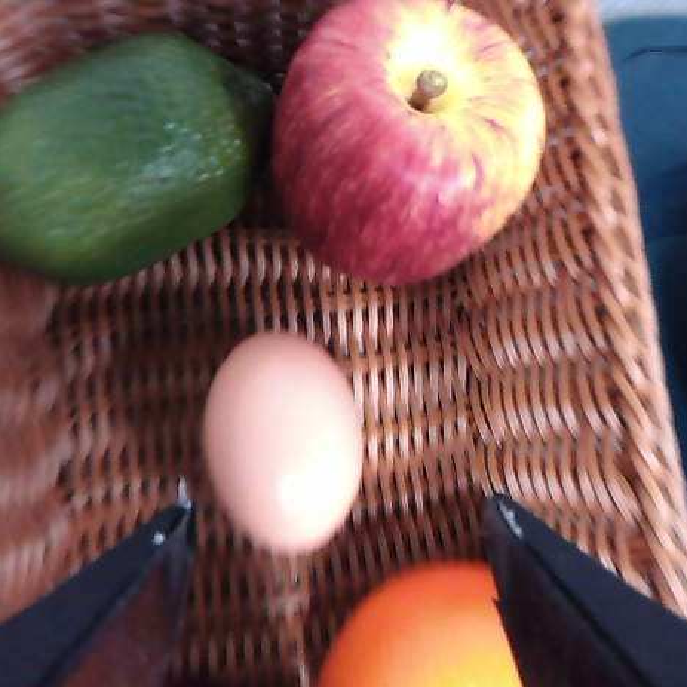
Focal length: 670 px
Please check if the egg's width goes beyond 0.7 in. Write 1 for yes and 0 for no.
1

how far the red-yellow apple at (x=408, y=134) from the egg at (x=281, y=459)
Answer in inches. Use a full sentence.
The distance from the red-yellow apple to the egg is 3.4 in.

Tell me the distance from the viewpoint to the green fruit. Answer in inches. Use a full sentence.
In camera coordinates, the green fruit has a depth of 6.3 in.

